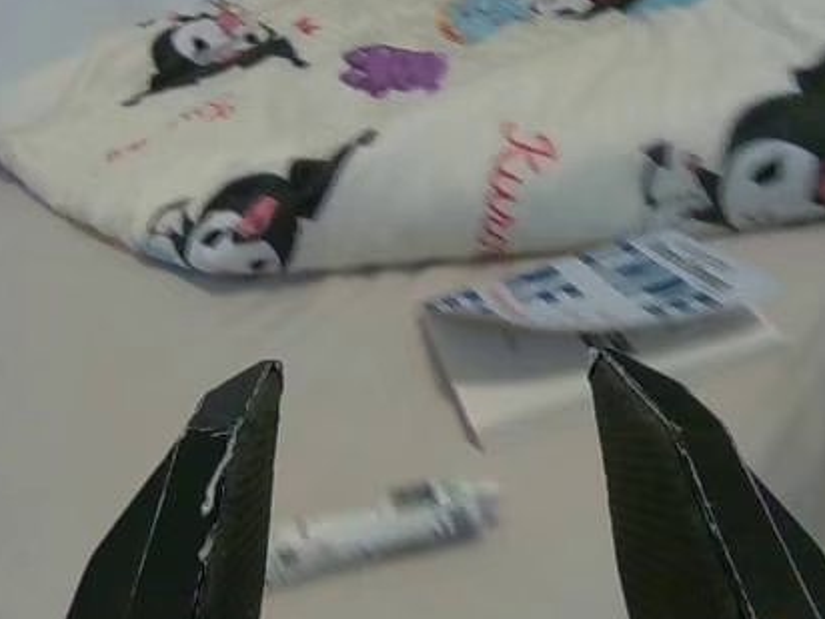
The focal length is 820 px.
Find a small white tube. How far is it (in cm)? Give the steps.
Pixel: (381, 525)
Endpoints: (376, 505), (389, 558)
Size in the image = √((389 − 376)² + (558 − 505)²) = 55 px
Actual size ≈ 2.7 cm
Depth = focal length × actual size ÷ size in the image = 820 × 2.7 ÷ 55 = 40.3 cm
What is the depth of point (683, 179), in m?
0.59
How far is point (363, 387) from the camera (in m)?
0.54
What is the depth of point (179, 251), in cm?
67.8
